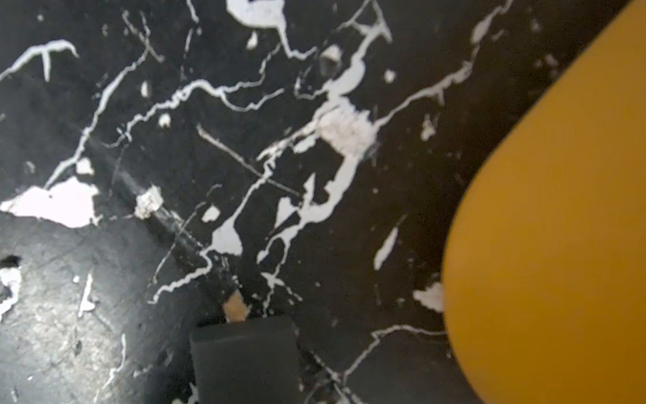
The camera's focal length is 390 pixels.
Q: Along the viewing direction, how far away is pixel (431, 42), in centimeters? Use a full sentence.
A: Seen from the camera, pixel (431, 42) lies at a depth of 10.2 cm.
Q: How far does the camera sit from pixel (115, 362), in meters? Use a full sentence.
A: From the viewpoint of this photo, pixel (115, 362) is 0.087 m away.
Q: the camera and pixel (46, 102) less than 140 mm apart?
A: yes
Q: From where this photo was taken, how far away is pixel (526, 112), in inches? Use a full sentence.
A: Pixel (526, 112) lies at roughly 4.3 in from the camera.
